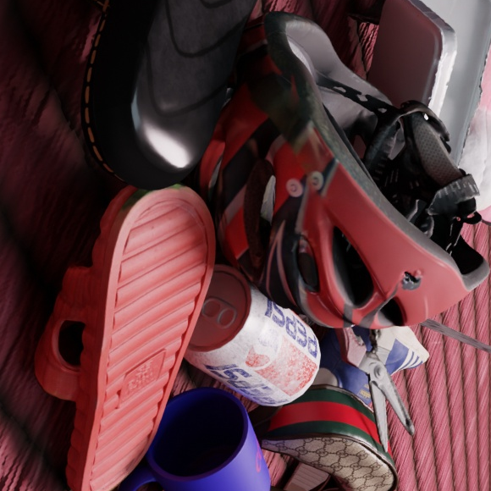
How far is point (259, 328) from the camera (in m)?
0.559
